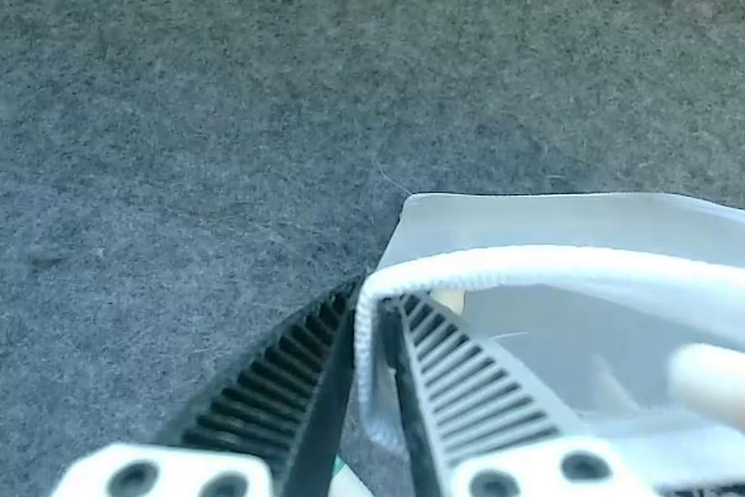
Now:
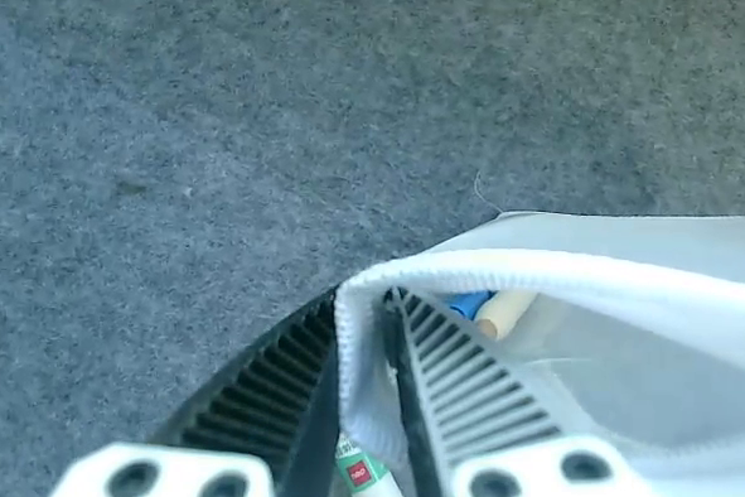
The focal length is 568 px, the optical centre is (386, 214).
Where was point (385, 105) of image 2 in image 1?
[269, 124]
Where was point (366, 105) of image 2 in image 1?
[252, 129]
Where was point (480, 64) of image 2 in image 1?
[351, 64]
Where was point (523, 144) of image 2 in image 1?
[408, 126]
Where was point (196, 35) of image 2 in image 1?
[78, 106]
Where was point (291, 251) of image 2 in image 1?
[211, 283]
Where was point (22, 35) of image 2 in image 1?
out of view
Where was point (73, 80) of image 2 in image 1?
out of view
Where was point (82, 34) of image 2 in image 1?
out of view
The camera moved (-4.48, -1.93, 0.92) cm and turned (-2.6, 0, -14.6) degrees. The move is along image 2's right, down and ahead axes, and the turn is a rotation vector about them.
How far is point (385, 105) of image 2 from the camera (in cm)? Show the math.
Match in image 1: (269, 124)
Lens distortion: small
Without the rotation = (269, 124) rotated by (2.6, 0, 14.6) degrees = (298, 71)
Disparity in x = 298 - 385 = -87 px
Pixels from centre = 298 - 386 = -88 px
Depth = (focal length * move right - pixels from centre * move ahead) / disparity = (568 * (-4.48) - (-88) * 0.92) / (-87) = (-2544.64 - (-80.96)) / (-87) = -2463.68 / (-87) = 28.3 cm
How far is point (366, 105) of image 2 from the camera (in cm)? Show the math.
Match in image 1: (252, 129)
Lens distortion: small
Without the rotation = (252, 129) rotated by (2.6, 0, 14.6) degrees = (280, 71)
Disparity in x = 280 - 366 = -86 px
Pixels from centre = 280 - 386 = -106 px
Depth = (focal length * move right - pixels from centre * move ahead) / disparity = (568 * (-4.48) - (-106) * 0.92) / (-86) = (-2544.64 - (-97.52)) / (-86) = -2447.12 / (-86) = 28.5 cm
